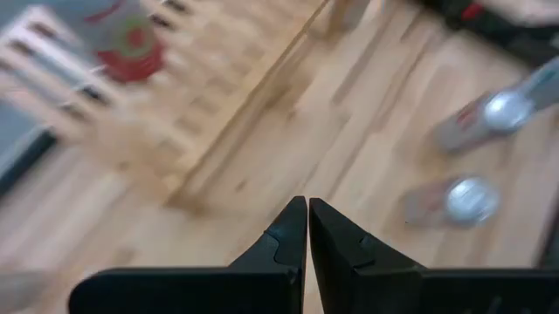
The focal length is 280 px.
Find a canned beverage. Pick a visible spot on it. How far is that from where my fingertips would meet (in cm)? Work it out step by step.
Where the fingertips would meet: at (308, 209), depth ≈ 11.0 cm
Canned beverage: at (458, 201), depth ≈ 32.8 cm
Ahead = object depth − fingertip depth = 32.8 − 11.0 = 21.8 cm
Right of the fingertips ≈ 19.7 cm
Down from the fingertips ≈ 2.9 cm
Distance = √(ahead² + right² + down²) = √(21.8² + 19.7² + 2.9²) = 29.5 cm
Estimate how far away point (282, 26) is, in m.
0.320
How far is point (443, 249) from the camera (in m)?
0.435
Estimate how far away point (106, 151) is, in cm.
27.0
